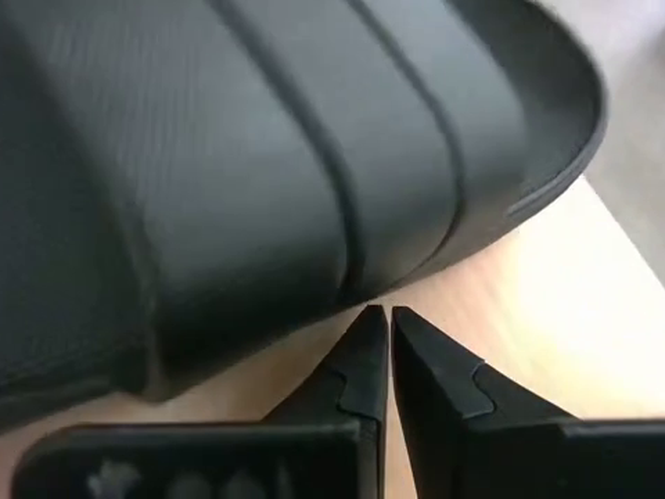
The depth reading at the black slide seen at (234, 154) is 9 cm.
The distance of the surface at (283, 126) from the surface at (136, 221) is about 4 cm.
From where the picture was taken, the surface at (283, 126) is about 10 cm away.
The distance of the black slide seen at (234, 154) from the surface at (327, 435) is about 7 cm.
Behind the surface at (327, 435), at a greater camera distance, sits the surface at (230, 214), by 5 cm.
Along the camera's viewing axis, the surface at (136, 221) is 9 cm out.
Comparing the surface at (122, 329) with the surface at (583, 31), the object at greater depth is the surface at (583, 31).
